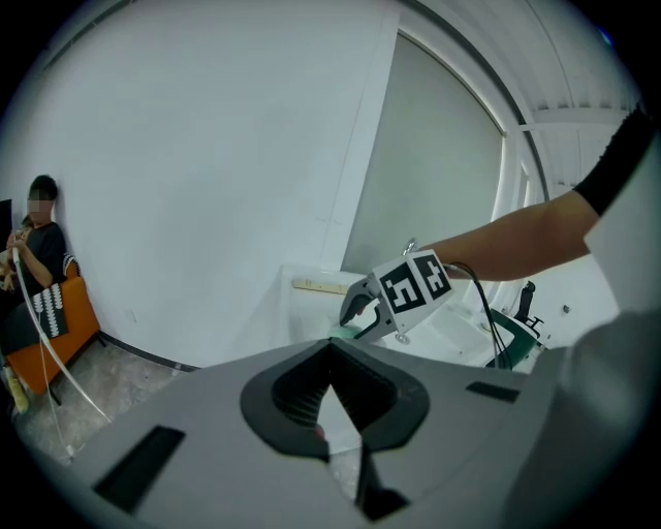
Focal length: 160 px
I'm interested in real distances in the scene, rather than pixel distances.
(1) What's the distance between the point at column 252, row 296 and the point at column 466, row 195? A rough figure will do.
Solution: The direct distance between the point at column 252, row 296 and the point at column 466, row 195 works out to 1526 millimeters.
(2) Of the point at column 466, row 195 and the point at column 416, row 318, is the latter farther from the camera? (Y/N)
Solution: N
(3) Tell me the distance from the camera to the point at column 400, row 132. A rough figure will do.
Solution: The picture puts the point at column 400, row 132 at a depth of 649 millimeters.
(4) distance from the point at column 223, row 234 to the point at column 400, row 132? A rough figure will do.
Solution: The distance from the point at column 223, row 234 to the point at column 400, row 132 is 982 millimeters.
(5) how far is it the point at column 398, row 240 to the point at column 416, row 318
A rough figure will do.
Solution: The real-world distance between the point at column 398, row 240 and the point at column 416, row 318 is approximately 797 millimeters.
